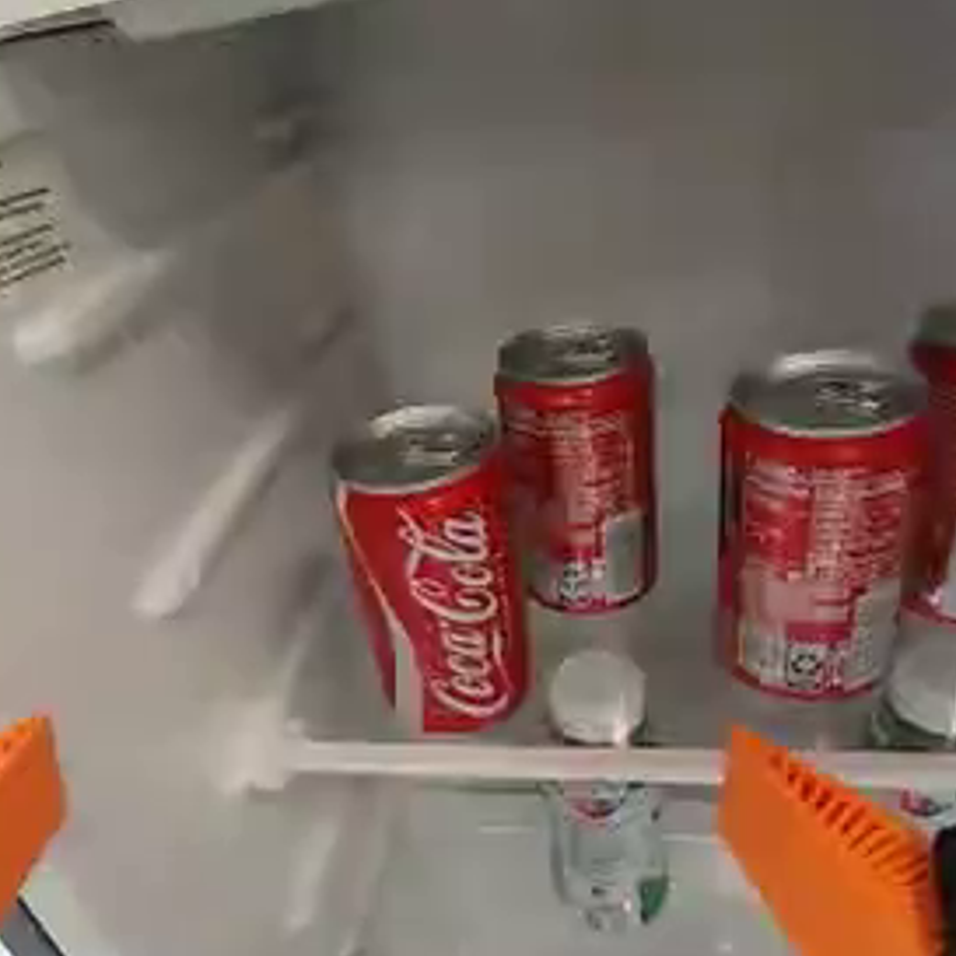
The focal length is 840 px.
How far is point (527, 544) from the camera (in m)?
0.325
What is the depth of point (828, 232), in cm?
41.1
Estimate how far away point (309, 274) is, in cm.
39.0
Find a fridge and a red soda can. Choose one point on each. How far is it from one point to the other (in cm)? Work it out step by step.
Fridge: pixel (222, 57), depth ≈ 31.3 cm
Red soda can: pixel (572, 383), depth ≈ 28.5 cm
Offset across the image ≈ 18.1 cm
Depth offset = 31.3 − 28.5 = 2.8 cm
Straight-line distance = √(offset across the image² + depth offset²) = √(18.1² + 2.8²) = 18.3 cm
